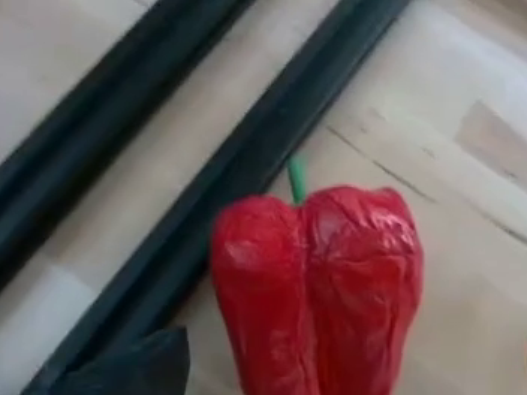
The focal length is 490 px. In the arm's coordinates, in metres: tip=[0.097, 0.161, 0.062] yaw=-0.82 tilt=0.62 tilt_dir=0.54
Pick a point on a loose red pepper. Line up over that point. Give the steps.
Loose red pepper: pixel (319, 299)
Going straight down, the gripper lands at: (341, 361)
Error right in the picture ≈ -0.008 m
Error up in the picture ≈ 0.017 m
Picture right, in the arm's axes = (cos(yaw), sin(yaw)) = (cos(-0.82), sin(-0.82)) = (0.682, -0.731)
Picture up, in the arm's axes = (-sin(yaw), cos(yaw)) = (0.731, 0.682)
Move = error right × picture right + error up × picture up = -0.008 × (0.682, -0.731) + 0.017 × (0.731, 0.682) = (0.007, 0.017) m
Goal = tip + move = (0.097, 0.161) + (0.007, 0.017) = (0.104, 0.178) m
Distance to move = √(0.007² + 0.017²) = 0.018 m
Lined up to begin with (within 0.02 m)? 0.018 < 0.02, so yes
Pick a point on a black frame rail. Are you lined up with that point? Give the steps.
Black frame rail: pixel (240, 169)
Going straight down, the gripper lands at: (341, 361)
Error right in the picture ≈ -0.032 m
Error up in the picture ≈ 0.074 m
Picture right, in the arm's axes = (cos(yaw), sin(yaw)) = (cos(-0.82), sin(-0.82)) = (0.682, -0.731)
Picture up, in the arm's axes = (-sin(yaw), cos(yaw)) = (0.731, 0.682)
Move = error right × picture right + error up × picture up = -0.032 × (0.682, -0.731) + 0.074 × (0.731, 0.682) = (0.032, 0.074) m
Goal = tip + move = (0.097, 0.161) + (0.032, 0.074) = (0.129, 0.235) m
Distance to move = √(0.032² + 0.074²) = 0.081 m
Lined up (within 0.02 m)? 0.081 ≥ 0.02, so no
